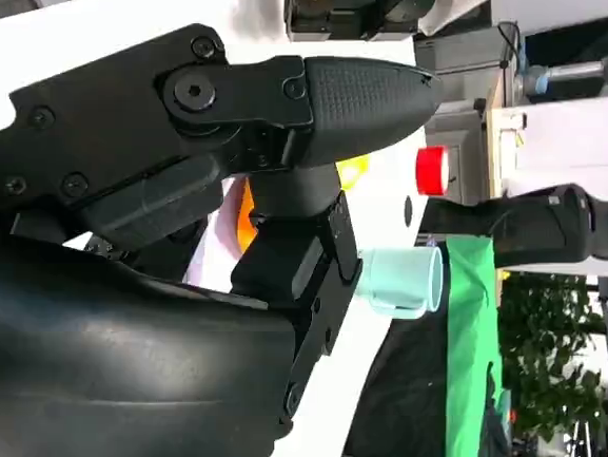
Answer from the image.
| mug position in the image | column 406, row 283 |
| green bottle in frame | N |
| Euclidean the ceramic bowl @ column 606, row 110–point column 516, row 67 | Not in view |
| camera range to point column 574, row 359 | 3.57 meters |
